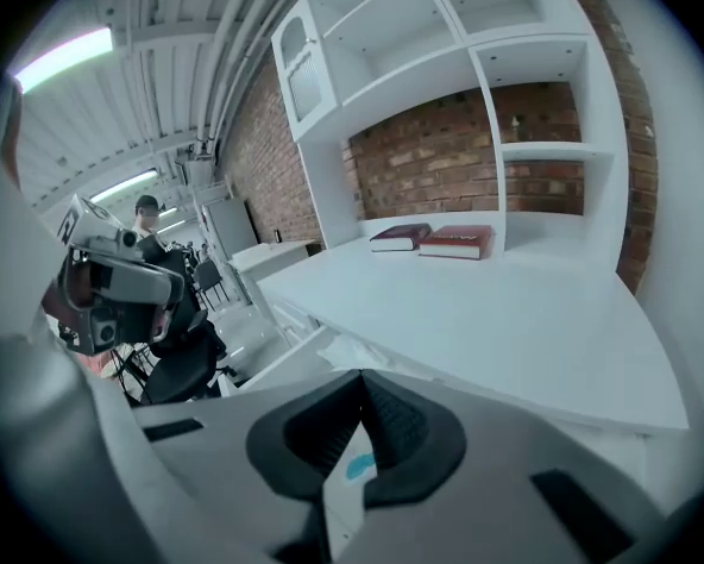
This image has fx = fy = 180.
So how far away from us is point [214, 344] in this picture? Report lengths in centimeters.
That's 85.4 cm.
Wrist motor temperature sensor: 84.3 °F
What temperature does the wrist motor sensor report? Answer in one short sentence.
The wrist motor sensor reports 84.3 °F.
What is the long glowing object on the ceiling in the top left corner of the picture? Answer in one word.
Light
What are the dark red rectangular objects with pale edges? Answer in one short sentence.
They are two hardcover books.
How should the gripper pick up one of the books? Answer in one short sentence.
Grip it firmly across its closed covers and keep it level so that it doesn't fall open.
